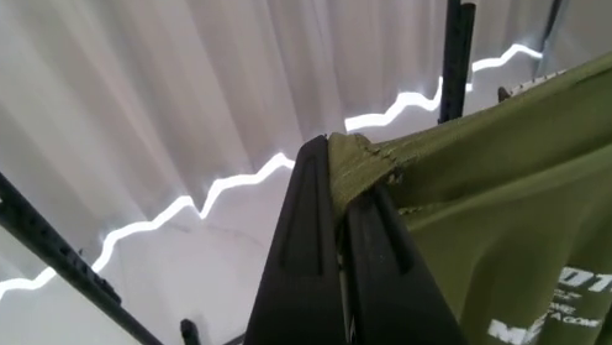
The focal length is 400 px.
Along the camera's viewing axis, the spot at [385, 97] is 157 centimetres out.
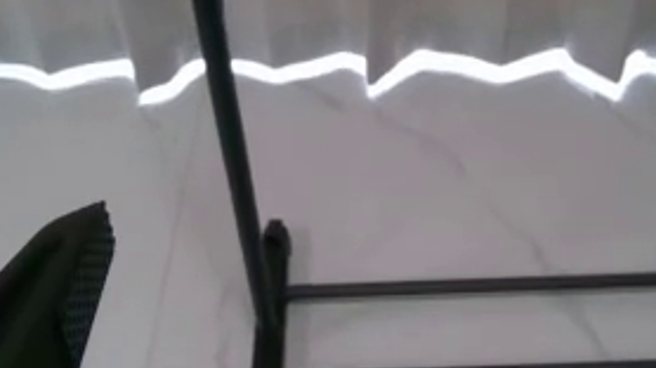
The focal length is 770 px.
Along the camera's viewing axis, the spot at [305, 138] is 129 centimetres out.
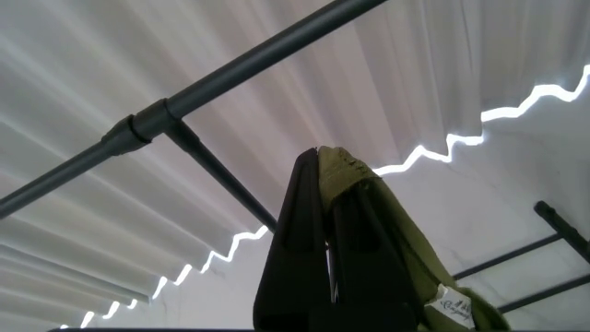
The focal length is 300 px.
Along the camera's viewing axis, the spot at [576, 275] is 95 centimetres out.
